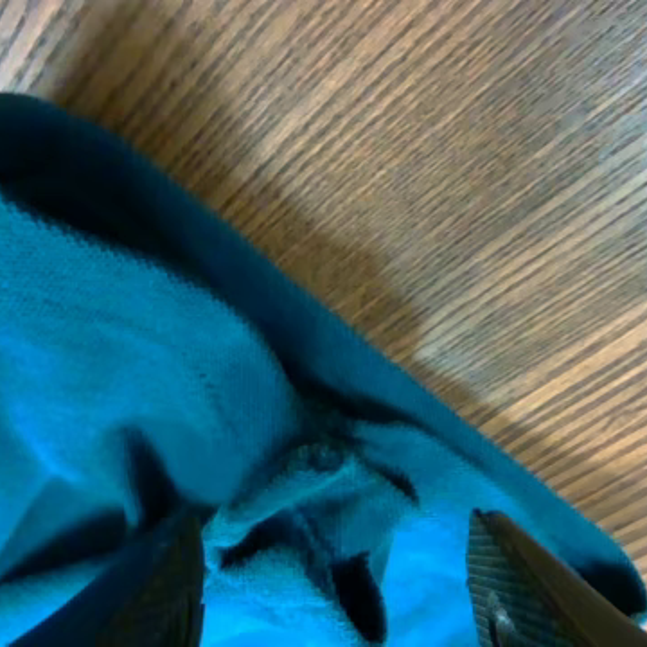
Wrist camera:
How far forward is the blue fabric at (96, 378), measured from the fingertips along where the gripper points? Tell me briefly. 0.034 m from the fingertips.
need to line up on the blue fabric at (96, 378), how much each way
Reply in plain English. 0.053 m to the left and 0.010 m up in the gripper's own frame.
